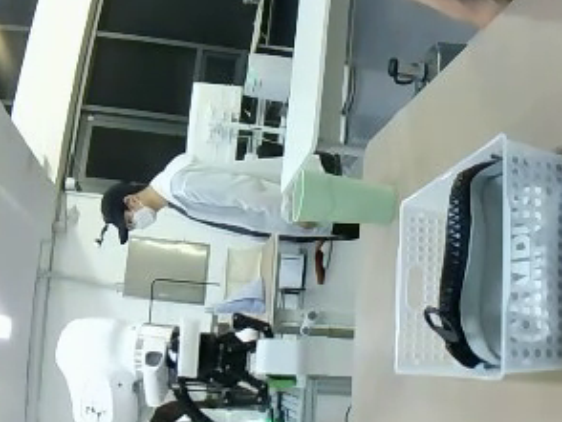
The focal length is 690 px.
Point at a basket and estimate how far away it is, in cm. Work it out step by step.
Position in the image: (536, 251)
Opposite edges: (485, 147), (485, 379)
Apparent size = 379 - 147 = 232 px
Real size ≈ 21.2 cm
Distance from the camera = focal length * real size / apparent size = 690 * 21.2 / 232 = 63.1 cm
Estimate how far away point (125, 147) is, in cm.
516.9
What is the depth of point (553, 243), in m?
0.594
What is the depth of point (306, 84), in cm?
205.0
